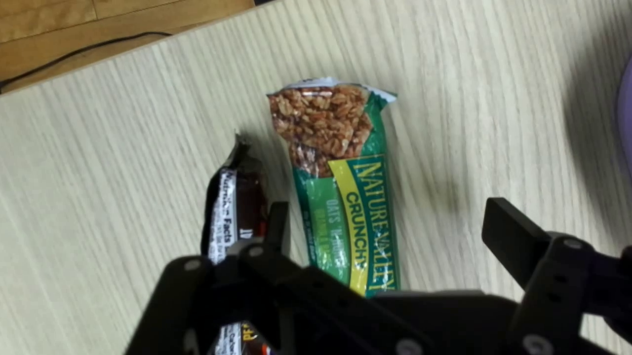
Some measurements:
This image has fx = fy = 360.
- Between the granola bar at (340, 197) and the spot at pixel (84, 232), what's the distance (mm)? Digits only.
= 137
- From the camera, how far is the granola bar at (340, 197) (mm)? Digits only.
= 158
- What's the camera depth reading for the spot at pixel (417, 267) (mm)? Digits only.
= 187
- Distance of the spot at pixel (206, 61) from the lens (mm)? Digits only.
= 173
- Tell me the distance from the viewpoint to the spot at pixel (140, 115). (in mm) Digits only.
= 178
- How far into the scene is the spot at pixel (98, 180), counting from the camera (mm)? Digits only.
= 184
